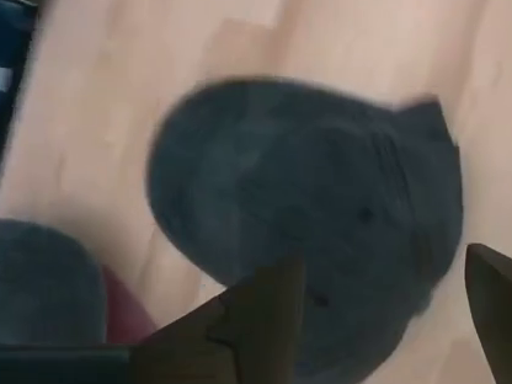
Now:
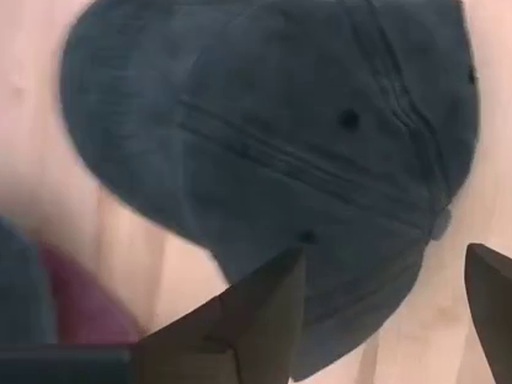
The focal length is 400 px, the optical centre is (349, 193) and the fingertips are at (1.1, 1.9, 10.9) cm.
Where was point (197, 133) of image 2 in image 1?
[252, 214]
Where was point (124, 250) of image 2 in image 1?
[166, 278]
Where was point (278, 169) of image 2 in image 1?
[309, 246]
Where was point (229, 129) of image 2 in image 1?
[276, 210]
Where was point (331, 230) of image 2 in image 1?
[342, 297]
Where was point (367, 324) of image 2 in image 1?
[356, 375]
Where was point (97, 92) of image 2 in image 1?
[180, 163]
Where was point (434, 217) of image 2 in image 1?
[419, 299]
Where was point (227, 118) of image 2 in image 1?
[275, 206]
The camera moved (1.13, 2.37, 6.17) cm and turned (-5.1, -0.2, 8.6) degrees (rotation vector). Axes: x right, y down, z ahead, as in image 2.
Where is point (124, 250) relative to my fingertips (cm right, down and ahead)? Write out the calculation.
In image 1: (166, 278)
Lens distortion: small
Without the rotation = (166, 278) rotated by (5.1, 0.2, -8.6) degrees = (183, 267)
Disparity in x = 183 - 124 = 59 px
Pixels from centre = 183 - 349 = -166 px
Depth = (focal length * move right - pixels from centre * move ahead) / disparity = (400 * 1.13 - (-166) * 6.17) / 59 = (452 - (-1024.22)) / 59 = 1476.22 / 59 = 25.0 cm
Right of the camera = (x - centre x) * depth / focal length = (124 - 349) * 25.0 / 400 = -14.1 cm
Down from the camera = (y - centre y) * depth / focal length = (250 - 193) * 25.0 / 400 = 3.6 cm
Offset = (right, down, depth) - fingertips = (-14.1, 3.6, 25.0) - (1.1, 1.9, 10.9) = (-15.2, 1.7, 14.1) cm
Between the fingers? no
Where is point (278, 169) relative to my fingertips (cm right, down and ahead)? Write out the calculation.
In image 1: (309, 246)
Lens distortion: small
Without the rotation = (309, 246) rotated by (5.1, 0.2, -8.6) degrees = (316, 215)
Disparity in y = 215 - 169 = 46 px
Pixels from centre = 215 - 193 = 22 px
Depth = (focal length * move down - pixels from centre * move ahead) / disparity = (400 * 2.37 - 22 * 6.17) / 46 = (948 - 135.74) / 46 = 812.26 / 46 = 17.7 cm
Right of the camera = (x - centre x) * depth / focal length = (278 - 349) * 17.7 / 400 = -3.1 cm
Down from the camera = (y - centre y) * depth / focal length = (169 - 193) * 17.7 / 400 = -1.1 cm
Offset = (right, down, depth) - fingertips = (-3.1, -1.1, 17.7) - (1.1, 1.9, 10.9) = (-4.2, -3.0, 6.8) cm
Between the fingers? no
